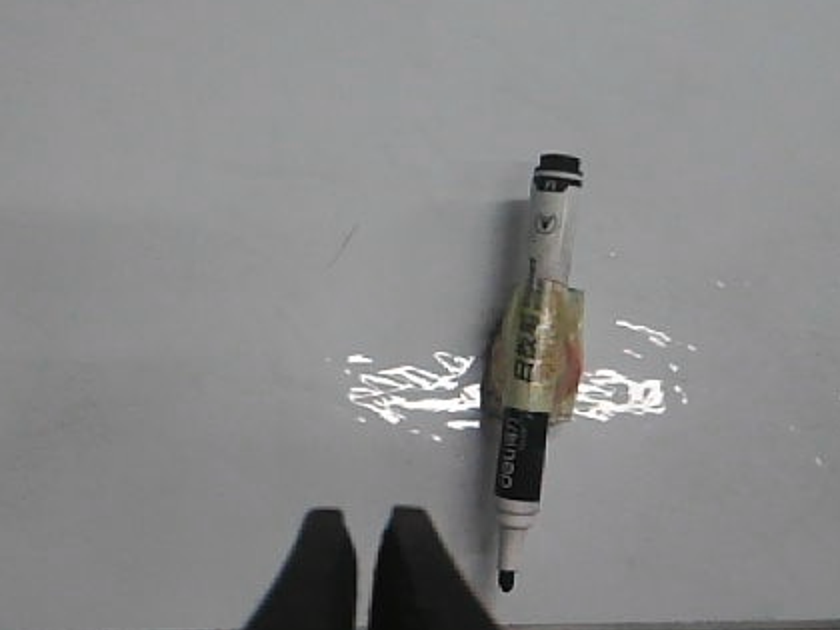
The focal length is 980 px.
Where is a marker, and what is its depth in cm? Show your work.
Position in the image: (539, 361)
Endpoints: (532, 518), (548, 154)
Size in the image = √((548 − 532)² + (518 − 154)²) = 364 px
Physical size ≈ 11.1 cm
Distance from the camera = focal length × physical size / size in the image = 980 × 11.1 / 364 = 29.9 cm
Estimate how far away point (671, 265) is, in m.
0.33
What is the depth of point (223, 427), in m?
0.32
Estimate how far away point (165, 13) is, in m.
0.32
